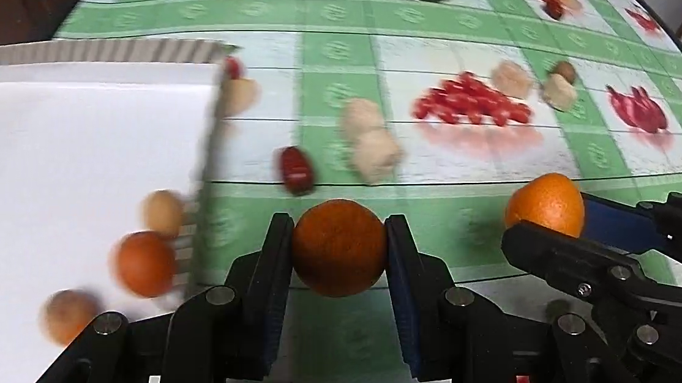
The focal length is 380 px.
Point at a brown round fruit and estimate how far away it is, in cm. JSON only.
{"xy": [340, 238], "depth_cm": 10.7}
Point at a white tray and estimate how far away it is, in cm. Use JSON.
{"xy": [33, 166], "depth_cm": 18.5}
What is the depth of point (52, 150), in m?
0.19
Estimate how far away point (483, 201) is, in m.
0.21
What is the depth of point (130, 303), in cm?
14.9
